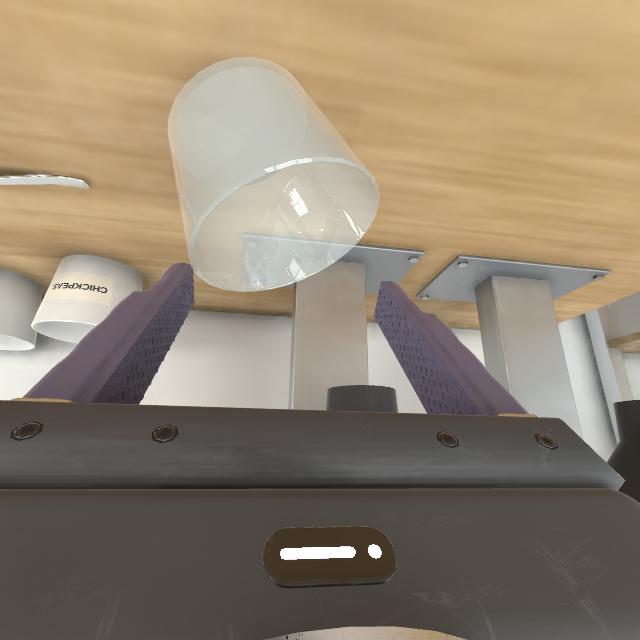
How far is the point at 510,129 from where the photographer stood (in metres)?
0.242

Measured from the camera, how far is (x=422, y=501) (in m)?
0.061

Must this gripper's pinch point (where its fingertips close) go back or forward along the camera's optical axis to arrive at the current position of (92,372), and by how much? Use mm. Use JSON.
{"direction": "back", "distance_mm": 109}

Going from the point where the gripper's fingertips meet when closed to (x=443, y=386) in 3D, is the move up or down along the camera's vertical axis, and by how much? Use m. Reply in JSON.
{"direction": "down", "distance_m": 0.041}

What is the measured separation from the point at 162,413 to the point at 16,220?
0.407 meters

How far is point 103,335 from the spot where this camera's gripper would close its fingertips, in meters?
0.107

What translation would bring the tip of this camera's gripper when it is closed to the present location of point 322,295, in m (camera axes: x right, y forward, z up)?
(0.021, 0.181, 0.010)

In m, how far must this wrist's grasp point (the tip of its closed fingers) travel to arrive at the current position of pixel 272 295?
0.320

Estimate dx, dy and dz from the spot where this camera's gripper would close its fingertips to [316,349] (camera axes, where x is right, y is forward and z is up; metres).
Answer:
(0.015, 0.160, -0.047)

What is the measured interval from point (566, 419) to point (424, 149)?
1.082 feet

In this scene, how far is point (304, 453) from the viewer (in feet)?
0.224

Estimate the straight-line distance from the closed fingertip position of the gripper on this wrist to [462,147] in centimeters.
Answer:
17.2

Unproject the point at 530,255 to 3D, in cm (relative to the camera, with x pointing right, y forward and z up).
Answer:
(24.0, 40.1, 7.3)

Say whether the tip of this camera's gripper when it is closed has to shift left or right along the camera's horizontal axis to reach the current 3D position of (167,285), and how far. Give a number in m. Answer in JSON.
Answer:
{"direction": "left", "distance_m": 0.051}

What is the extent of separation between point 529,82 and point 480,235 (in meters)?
0.168

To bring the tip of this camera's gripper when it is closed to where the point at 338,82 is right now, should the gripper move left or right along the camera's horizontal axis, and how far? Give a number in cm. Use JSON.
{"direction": "right", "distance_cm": 2.9}

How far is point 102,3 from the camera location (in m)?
0.176

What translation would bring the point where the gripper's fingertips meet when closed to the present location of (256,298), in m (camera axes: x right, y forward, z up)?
(-0.078, 0.327, 0.016)

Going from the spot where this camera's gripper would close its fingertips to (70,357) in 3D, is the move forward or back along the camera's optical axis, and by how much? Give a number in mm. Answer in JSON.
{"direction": "back", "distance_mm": 103}

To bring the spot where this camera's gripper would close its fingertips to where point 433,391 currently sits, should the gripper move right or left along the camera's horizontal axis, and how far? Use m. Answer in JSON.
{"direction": "right", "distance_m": 0.062}
